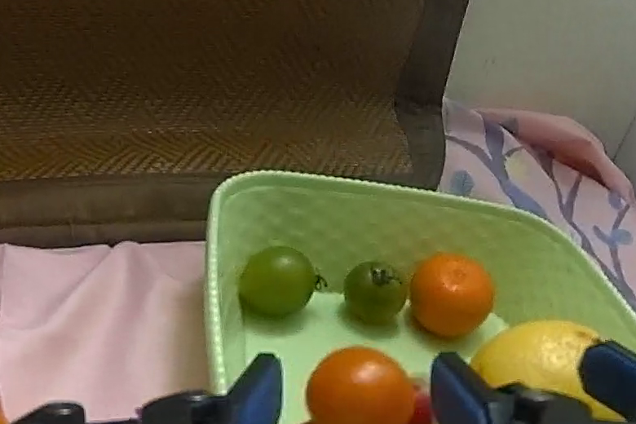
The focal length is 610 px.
Say whether the orange located at column 452, row 293 appears up or down from the green basket located at column 343, row 223 in the image.
(a) up
(b) down
b
Is the orange located at column 452, row 293 thinner than 2 centimeters across?
(a) Yes
(b) No
b
In terms of the image's left and right, which way does the orange located at column 452, row 293 go to reach the pink cloth located at column 103, row 329?
(a) left
(b) right
a
Moving the pink cloth located at column 103, row 329 horizontally to reach the green basket located at column 343, row 223: right or left?
(a) right
(b) left
a
vertically in the picture, does the pink cloth located at column 103, row 329 go down or up to reach the green basket located at column 343, row 223?
(a) down
(b) up
b
